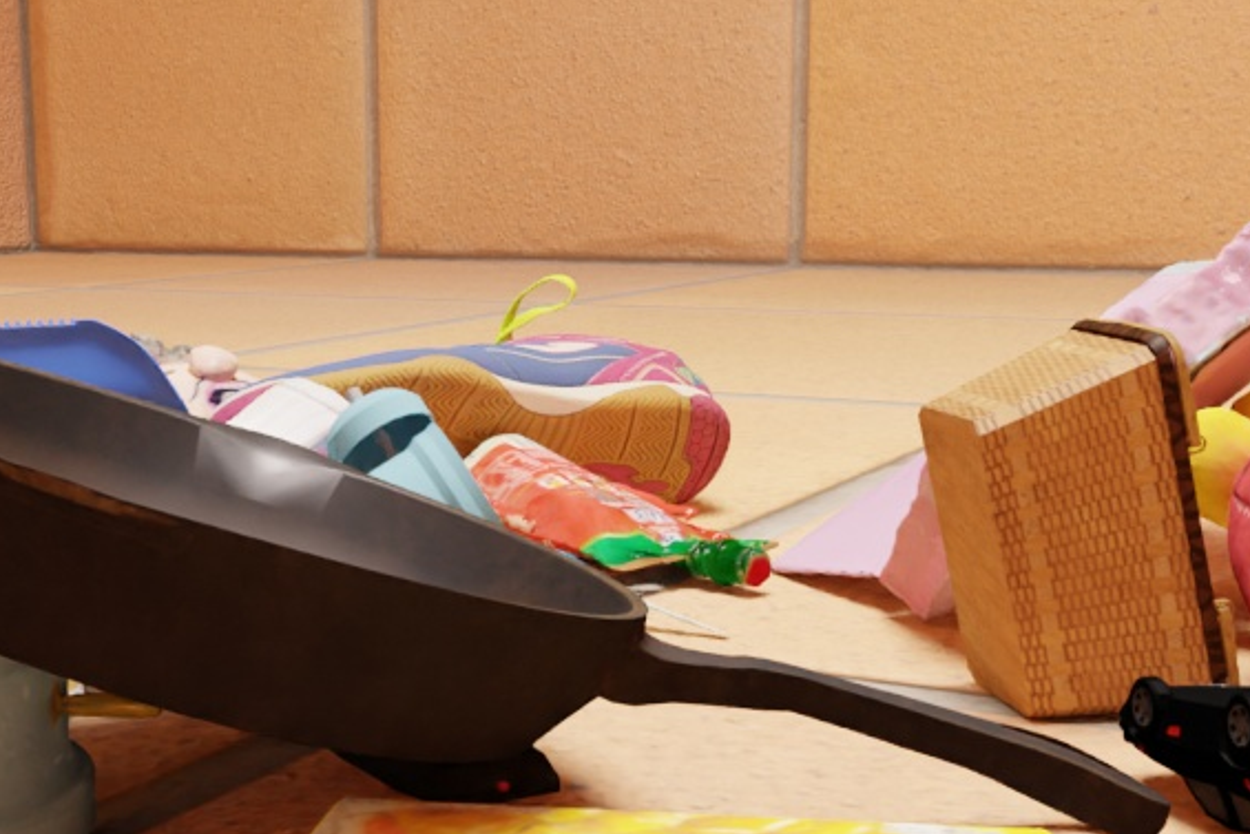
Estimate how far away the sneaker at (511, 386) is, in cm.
90.4
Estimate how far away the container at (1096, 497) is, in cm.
59.5
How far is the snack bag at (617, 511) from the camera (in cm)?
80.2
